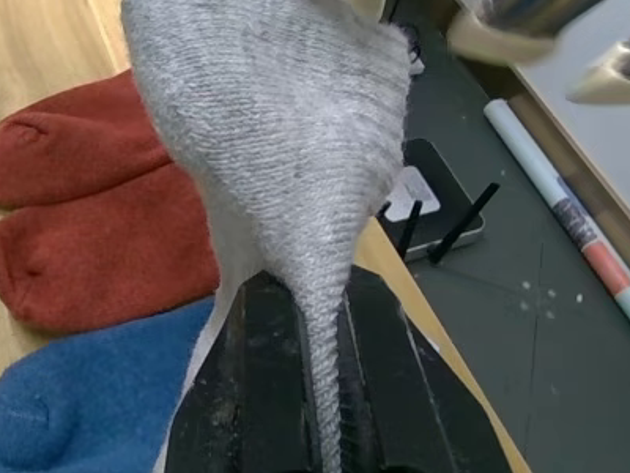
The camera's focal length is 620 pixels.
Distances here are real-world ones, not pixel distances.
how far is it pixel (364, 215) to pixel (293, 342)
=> 2.9 cm
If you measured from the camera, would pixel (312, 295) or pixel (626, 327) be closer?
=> pixel (312, 295)
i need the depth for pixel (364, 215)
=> 9.2 cm
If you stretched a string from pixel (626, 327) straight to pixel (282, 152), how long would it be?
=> 116.8 cm
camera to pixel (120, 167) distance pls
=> 31.8 cm
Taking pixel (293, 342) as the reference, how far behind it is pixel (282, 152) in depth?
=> 2.2 cm
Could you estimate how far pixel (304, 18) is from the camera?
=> 10.7 cm
